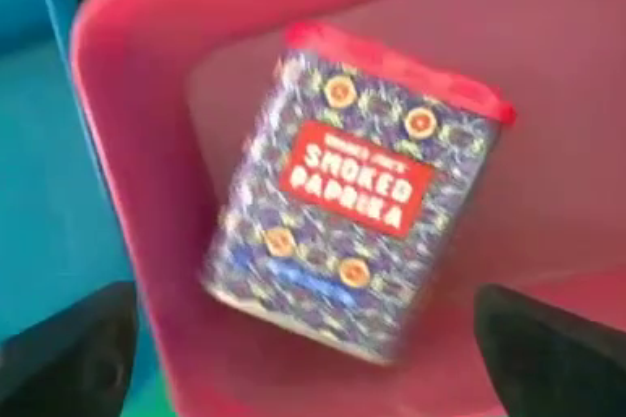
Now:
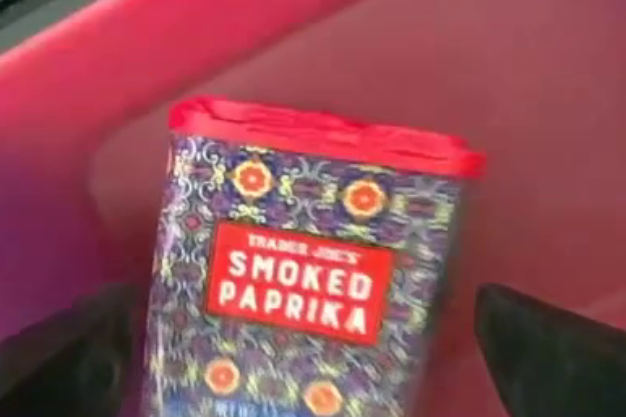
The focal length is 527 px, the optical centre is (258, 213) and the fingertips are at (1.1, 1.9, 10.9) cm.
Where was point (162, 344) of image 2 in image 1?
[239, 208]
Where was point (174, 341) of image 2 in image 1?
[249, 208]
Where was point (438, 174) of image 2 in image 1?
[480, 114]
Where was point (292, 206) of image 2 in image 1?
[364, 119]
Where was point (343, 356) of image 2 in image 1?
[377, 242]
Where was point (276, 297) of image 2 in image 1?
[336, 188]
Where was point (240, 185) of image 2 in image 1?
[330, 96]
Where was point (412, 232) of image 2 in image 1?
[450, 156]
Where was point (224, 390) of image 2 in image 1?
[279, 252]
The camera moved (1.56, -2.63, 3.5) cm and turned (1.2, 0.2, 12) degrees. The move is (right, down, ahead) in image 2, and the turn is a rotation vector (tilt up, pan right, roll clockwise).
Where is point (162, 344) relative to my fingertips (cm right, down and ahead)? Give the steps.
Match in image 1: (239, 208)
Lens distortion: small
Corrected for the turn = (239, 208) rotated by (-1.2, -0.2, -12) degrees = (238, 223)
Disparity in y = 223 - 344 = -121 px
Pixels from centre = 223 - 213 = 10 px
Depth = (focal length * move down - pixels from centre * move ahead) / disparity = (527 * (-2.63) - 10 * 3.5) / (-121) = (-1386.01 - 35) / (-121) = -1421.01 / (-121) = 11.7 cm
Right of the camera = (x - centre x) * depth / focal length = (162 - 258) * 11.7 / 527 = -2.1 cm
Down from the camera = (y - centre y) * depth / focal length = (344 - 213) * 11.7 / 527 = 2.9 cm
From the fingertips = (right, down, depth) - fingertips = (-2.1, 2.9, 11.7) - (1.1, 1.9, 10.9) = (-3.2, 1.0, 0.8) cm
Between the fingers? maybe
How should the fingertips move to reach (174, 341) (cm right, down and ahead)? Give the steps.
Match in image 1: (249, 208)
Lens distortion: small
Corrected for the turn = (249, 208) rotated by (-1.2, -0.2, -12) degrees = (247, 221)
Disparity in y = 221 - 341 = -120 px
Pixels from centre = 221 - 213 = 8 px
Depth = (focal length * move down - pixels from centre * move ahead) / disparity = (527 * (-2.63) - 8 * 3.5) / (-120) = (-1386.01 - 28) / (-120) = -1414.01 / (-120) = 11.8 cm
Right of the camera = (x - centre x) * depth / focal length = (174 - 258) * 11.8 / 527 = -1.9 cm
Down from the camera = (y - centre y) * depth / focal length = (341 - 213) * 11.8 / 527 = 2.9 cm
From the fingertips = (right, down, depth) - fingertips = (-1.9, 2.9, 11.8) - (1.1, 1.9, 10.9) = (-3.0, 1.0, 0.9) cm
Between the fingers? maybe
